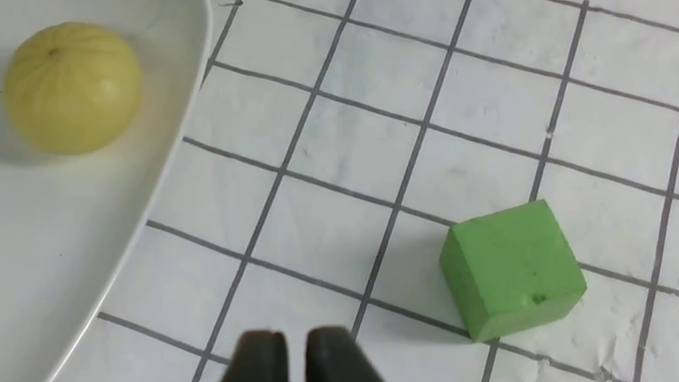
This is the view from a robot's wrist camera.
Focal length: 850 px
Of the two, pixel (288,56) and pixel (446,241), which one is farther back?
1: pixel (288,56)
2: pixel (446,241)
-> 1: pixel (288,56)
Pixel (435,326) — depth?
1: 1421 mm
2: 315 mm
3: 520 mm
4: 860 mm
-> 2: 315 mm
What is the depth value of pixel (90,281)?
1: 306 mm
2: 637 mm
-> 1: 306 mm
Please tell me the depth of pixel (301,180) as seen from the camera.
1: 553 mm
2: 341 mm
-> 2: 341 mm
Estimate how far from the lens pixel (7,139) is.
1: 335 mm
2: 642 mm
3: 1229 mm
-> 1: 335 mm
